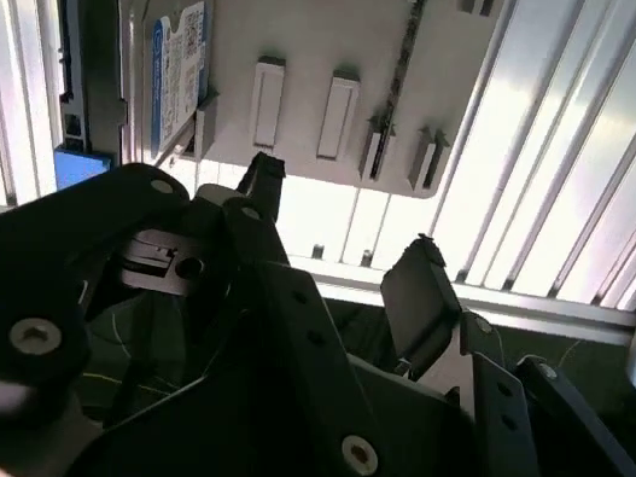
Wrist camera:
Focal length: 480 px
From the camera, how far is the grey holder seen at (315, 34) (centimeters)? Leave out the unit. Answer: 29.1
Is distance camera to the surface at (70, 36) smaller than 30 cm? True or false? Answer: True
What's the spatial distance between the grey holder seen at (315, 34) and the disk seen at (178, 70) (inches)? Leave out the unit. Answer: 4.0
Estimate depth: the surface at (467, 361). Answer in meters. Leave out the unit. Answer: 0.101
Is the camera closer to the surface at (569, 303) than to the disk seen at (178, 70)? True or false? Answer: False
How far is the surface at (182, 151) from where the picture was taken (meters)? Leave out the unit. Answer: 0.271
